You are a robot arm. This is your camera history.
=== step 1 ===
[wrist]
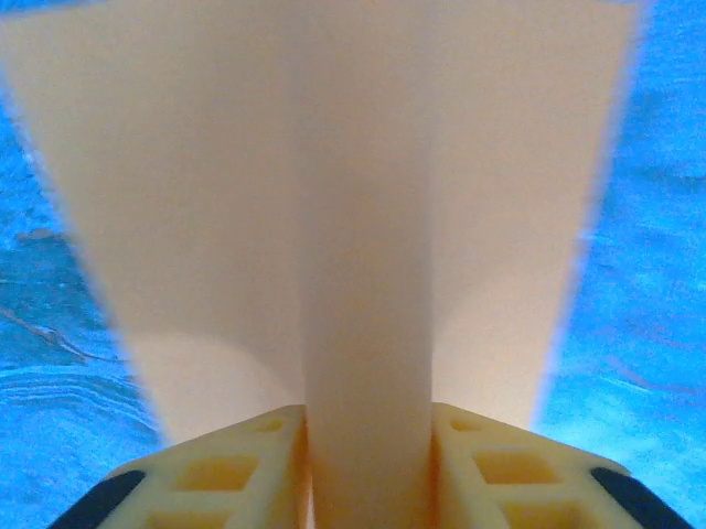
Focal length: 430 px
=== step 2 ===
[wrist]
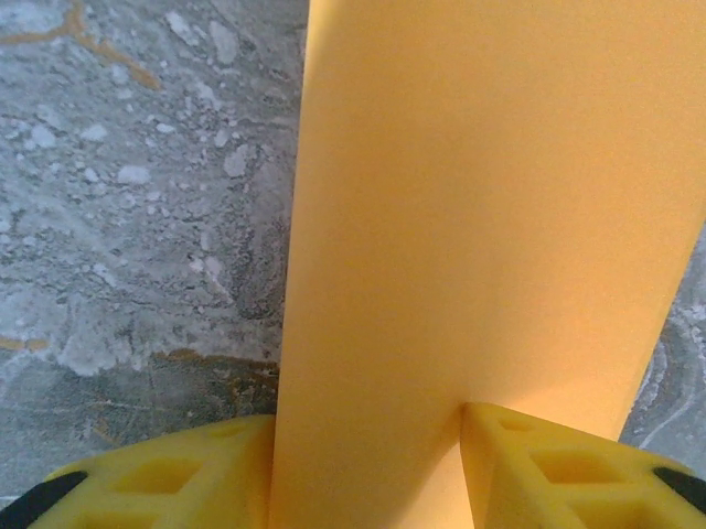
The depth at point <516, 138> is 7.5cm.
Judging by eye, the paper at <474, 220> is 7.8cm from the camera.
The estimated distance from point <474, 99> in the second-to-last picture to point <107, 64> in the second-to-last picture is 7.8cm.
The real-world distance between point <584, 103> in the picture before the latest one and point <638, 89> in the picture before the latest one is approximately 1.6cm.
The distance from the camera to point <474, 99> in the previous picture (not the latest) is 10.3cm.
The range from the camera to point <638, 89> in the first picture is 11.4cm.
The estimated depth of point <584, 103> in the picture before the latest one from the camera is 11.3cm.
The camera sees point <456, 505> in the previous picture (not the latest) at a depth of 6.0cm.
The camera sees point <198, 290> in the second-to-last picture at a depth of 9.7cm.
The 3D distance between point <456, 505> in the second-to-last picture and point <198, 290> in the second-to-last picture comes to 6.8cm.
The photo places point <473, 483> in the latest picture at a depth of 8.4cm.
